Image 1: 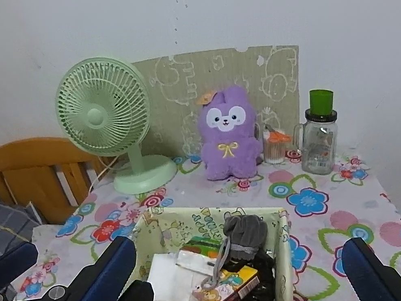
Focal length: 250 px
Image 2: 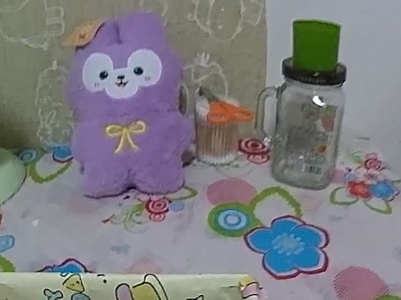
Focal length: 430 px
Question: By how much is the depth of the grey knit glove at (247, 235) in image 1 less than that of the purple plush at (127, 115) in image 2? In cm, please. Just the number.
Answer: 16.2

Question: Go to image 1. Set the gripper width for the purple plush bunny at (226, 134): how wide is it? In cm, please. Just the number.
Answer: 12.5

